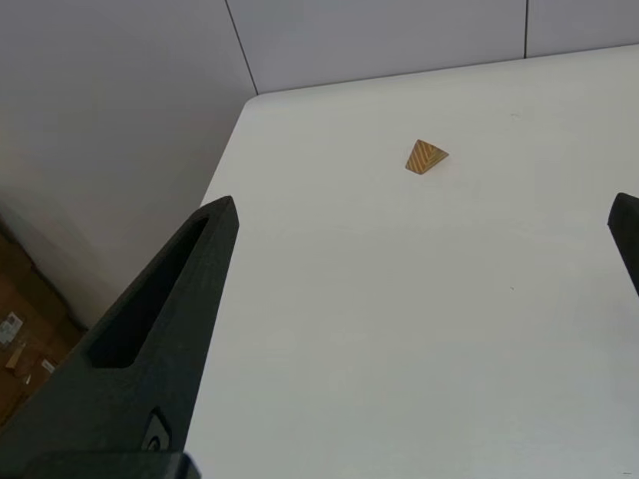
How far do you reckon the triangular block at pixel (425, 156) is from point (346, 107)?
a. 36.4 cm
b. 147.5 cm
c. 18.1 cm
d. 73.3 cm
c. 18.1 cm
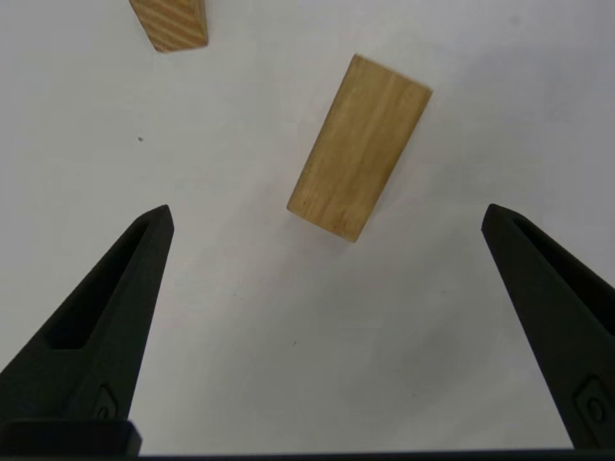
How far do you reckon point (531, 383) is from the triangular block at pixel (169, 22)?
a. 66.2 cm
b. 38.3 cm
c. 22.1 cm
c. 22.1 cm
